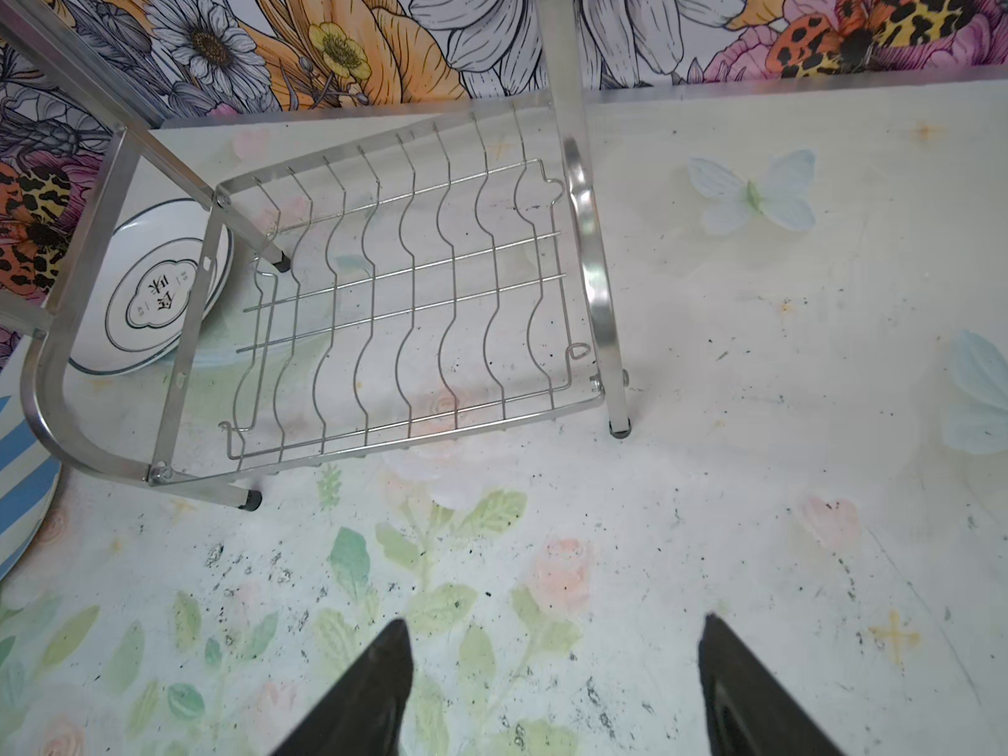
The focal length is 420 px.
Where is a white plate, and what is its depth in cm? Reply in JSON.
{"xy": [131, 324], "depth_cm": 44.5}
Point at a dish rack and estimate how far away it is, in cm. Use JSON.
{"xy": [421, 321], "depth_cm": 38.1}
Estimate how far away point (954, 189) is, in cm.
33.0
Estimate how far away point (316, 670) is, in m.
0.298
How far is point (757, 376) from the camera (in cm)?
31.0
